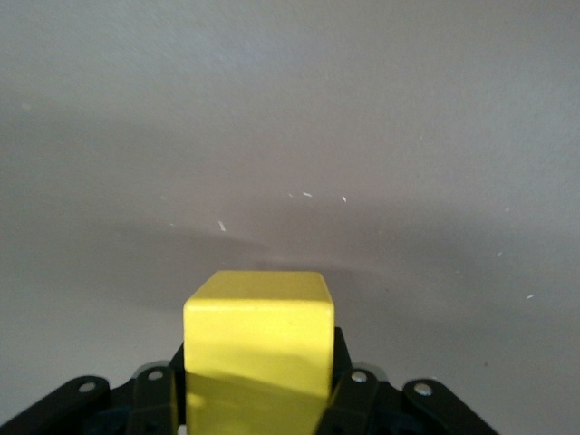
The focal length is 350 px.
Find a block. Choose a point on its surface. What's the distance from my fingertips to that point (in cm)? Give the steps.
Where the fingertips would meet: at (269, 346), depth ≈ 16.4 cm
Block: at (258, 328), depth ≈ 11.6 cm
Ahead = object depth - fingertip depth = 11.6 - 16.4 = -4.8 cm
Right of the fingertips ≈ 0.0 cm
Down from the fingertips ≈ -2.4 cm
Straight-line distance = sqrt(ahead^2 + right^2 + down^2) = sqrt((-4.8)^2 + 0.0^2 + (-2.4)^2) = 5.4 cm
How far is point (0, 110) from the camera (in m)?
0.198
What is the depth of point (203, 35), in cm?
18.5
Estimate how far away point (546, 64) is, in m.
0.182
